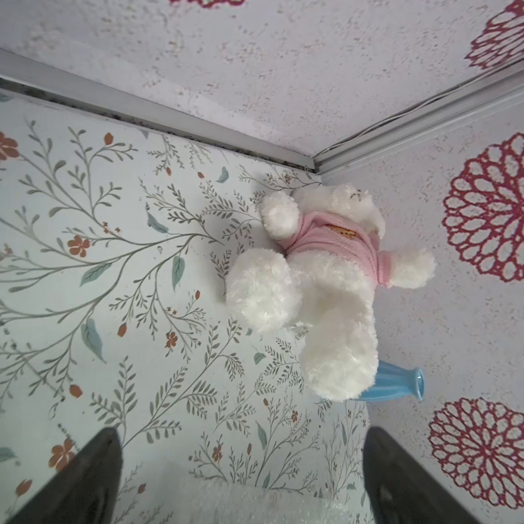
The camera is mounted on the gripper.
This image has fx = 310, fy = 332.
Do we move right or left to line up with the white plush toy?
Right
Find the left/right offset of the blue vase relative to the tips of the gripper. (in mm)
Right by 199 millimeters
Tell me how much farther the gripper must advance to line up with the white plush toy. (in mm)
~245 millimeters
